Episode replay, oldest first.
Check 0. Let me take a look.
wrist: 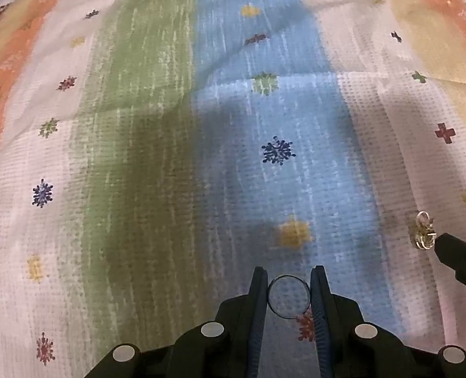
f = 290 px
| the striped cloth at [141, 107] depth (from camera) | 219 mm |
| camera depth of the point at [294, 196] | 184 mm |
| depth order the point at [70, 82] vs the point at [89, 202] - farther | The point at [70, 82] |
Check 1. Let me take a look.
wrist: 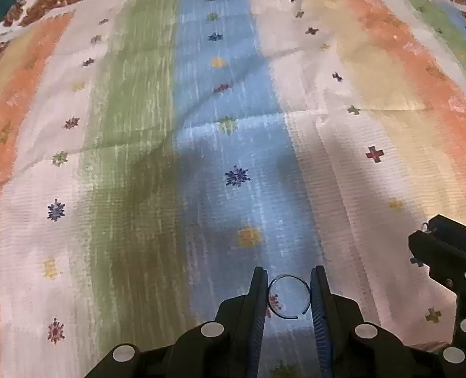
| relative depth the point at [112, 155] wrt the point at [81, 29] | -129 mm |
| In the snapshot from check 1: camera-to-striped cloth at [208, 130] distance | 292 mm |
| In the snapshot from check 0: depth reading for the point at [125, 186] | 195 mm |
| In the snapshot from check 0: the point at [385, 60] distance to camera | 219 mm |
